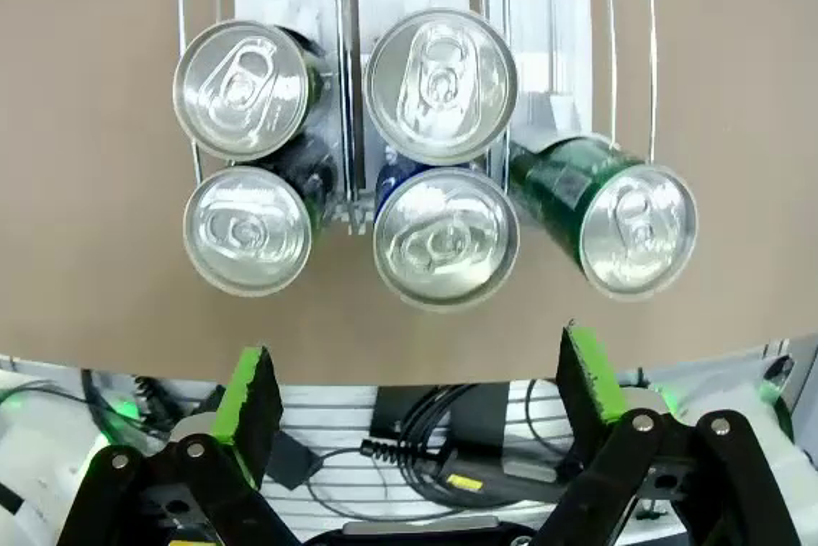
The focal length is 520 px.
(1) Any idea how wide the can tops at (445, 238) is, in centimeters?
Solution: 5.1 cm
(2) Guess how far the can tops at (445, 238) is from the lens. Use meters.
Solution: 0.178 m
